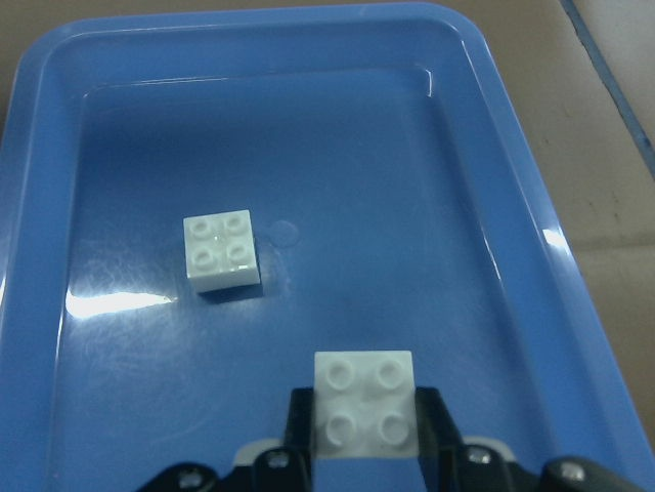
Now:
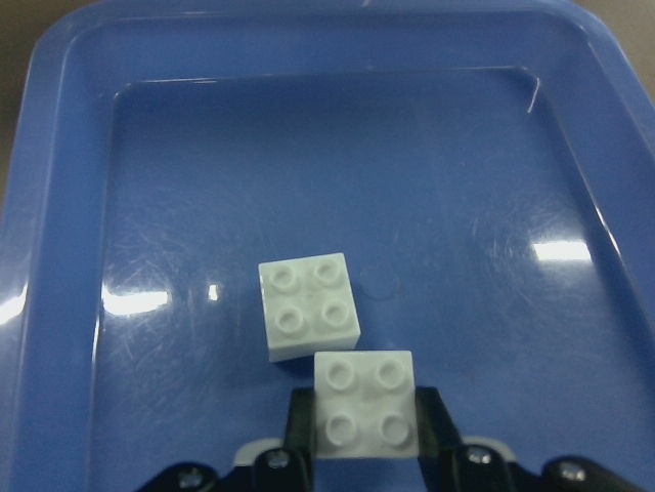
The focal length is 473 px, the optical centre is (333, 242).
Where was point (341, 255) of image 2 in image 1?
[246, 211]
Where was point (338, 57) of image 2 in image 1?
[262, 60]
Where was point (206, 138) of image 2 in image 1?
[155, 128]
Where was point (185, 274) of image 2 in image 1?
[134, 230]
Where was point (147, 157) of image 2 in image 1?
[109, 144]
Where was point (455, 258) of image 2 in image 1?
[345, 216]
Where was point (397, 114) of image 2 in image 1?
[310, 105]
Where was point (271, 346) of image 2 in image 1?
[189, 276]
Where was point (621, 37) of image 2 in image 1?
[511, 34]
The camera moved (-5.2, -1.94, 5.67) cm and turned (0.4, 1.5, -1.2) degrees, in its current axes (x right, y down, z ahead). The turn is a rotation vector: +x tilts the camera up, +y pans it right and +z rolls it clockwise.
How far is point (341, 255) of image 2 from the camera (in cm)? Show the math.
In image 1: (246, 211)
Lens distortion: small
Without the rotation = (246, 211) rotated by (-0.4, -1.5, 1.2) degrees = (234, 212)
Parallax in x = 234 − 341 = -107 px
Pixels from centre = 234 − 333 = -99 px
Depth = (focal length × move right − pixels from centre × move ahead) ÷ parallax = (473 × (-5.2) − (-99) × 5.67) ÷ (-107) = (-2459.6 − (-561.33)) ÷ (-107) = -1898.27 ÷ (-107) = 17.7 cm
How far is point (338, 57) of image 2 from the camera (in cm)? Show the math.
In image 1: (262, 60)
Lens distortion: small
Without the rotation = (262, 60) rotated by (-0.4, -1.5, 1.2) degrees = (253, 61)
Parallax in x = 253 − 338 = -85 px
Pixels from centre = 253 − 333 = -80 px
Depth = (focal length × move right − pixels from centre × move ahead) ÷ parallax = (473 × (-5.2) − (-80) × 5.67) ÷ (-85) = (-2459.6 − (-453.6)) ÷ (-85) = -2006 ÷ (-85) = 23.6 cm
